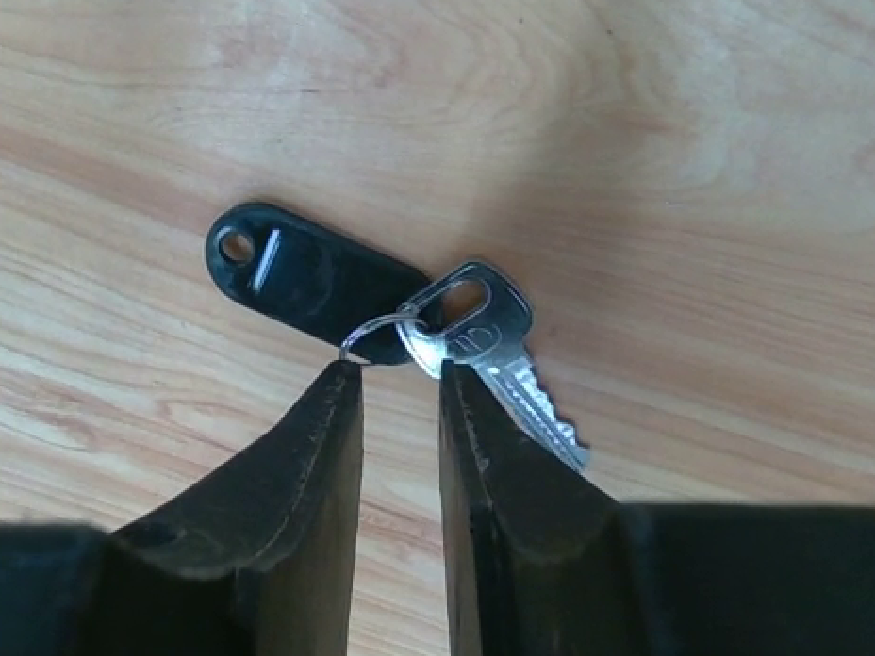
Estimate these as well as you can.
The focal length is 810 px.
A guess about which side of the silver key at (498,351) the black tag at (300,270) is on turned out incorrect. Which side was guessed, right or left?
Right.
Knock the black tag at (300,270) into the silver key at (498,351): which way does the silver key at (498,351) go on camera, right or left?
Right.
